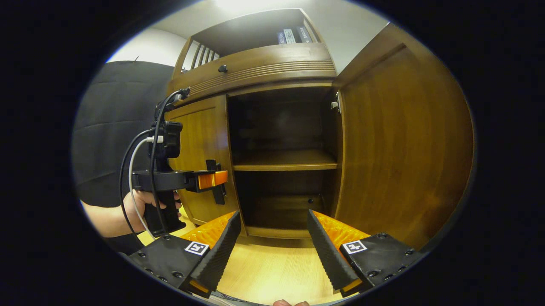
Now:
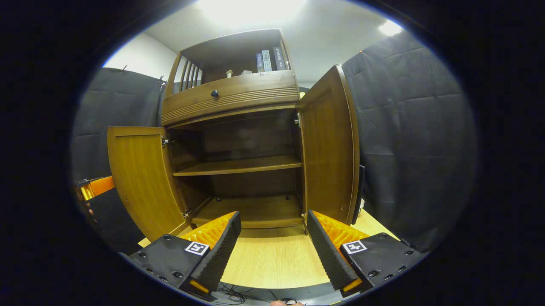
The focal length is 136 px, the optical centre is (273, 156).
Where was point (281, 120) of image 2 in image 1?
[311, 107]
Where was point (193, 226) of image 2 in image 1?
[196, 226]
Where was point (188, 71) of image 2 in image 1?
[201, 55]
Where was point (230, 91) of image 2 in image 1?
[242, 65]
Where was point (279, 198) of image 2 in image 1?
[300, 200]
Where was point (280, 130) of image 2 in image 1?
[309, 119]
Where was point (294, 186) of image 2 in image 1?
[318, 187]
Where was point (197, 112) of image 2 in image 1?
[202, 93]
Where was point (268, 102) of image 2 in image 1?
[294, 77]
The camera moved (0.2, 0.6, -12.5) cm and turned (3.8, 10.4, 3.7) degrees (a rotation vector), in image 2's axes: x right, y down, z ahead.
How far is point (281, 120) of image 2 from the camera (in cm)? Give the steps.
Match in image 1: (311, 107)
Lens distortion: too large to triangulate
Estimated depth ≈ 73.5 cm
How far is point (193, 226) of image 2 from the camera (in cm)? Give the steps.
Match in image 1: (196, 226)
Lens distortion: too large to triangulate
Estimated depth ≈ 48.6 cm
